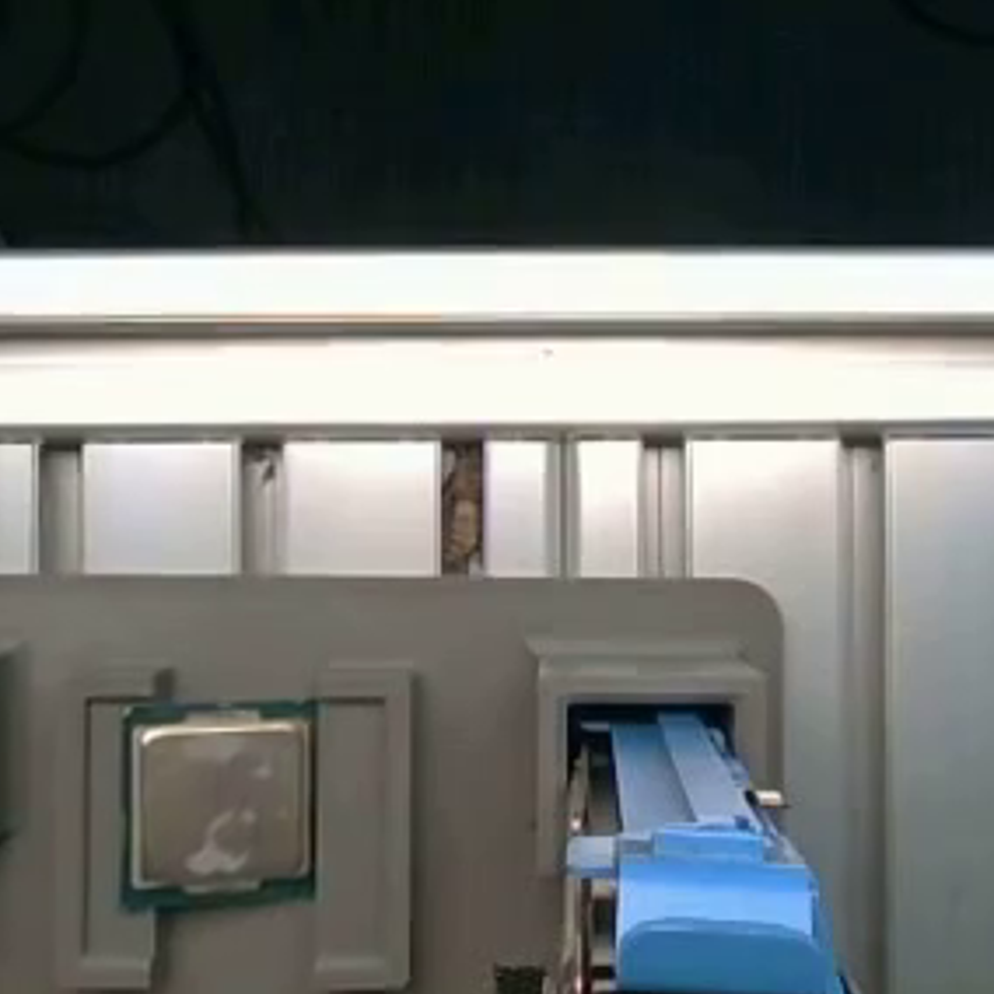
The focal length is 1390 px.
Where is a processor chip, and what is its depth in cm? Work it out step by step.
Position in the image: (215, 771)
Edge pixels: (218, 708), (218, 897)
Size in the image = 897 - 708 = 189 px
True size ≈ 3.5 cm
Distance = focal length · true size / size in the image = 1390 · 3.5 / 189 = 25.7 cm
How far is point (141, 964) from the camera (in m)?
0.26
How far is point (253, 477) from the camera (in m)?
0.28
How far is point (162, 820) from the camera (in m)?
0.25
